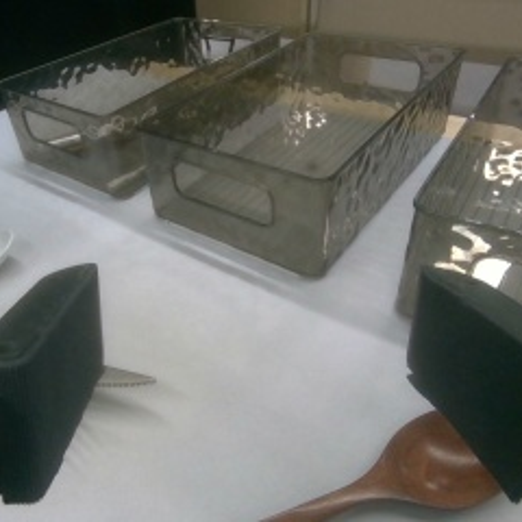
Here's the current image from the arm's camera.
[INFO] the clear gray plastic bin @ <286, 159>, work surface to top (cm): 7.6
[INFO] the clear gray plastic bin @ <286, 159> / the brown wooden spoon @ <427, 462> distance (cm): 29.1
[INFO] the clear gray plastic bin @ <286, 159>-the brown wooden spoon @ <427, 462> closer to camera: brown wooden spoon
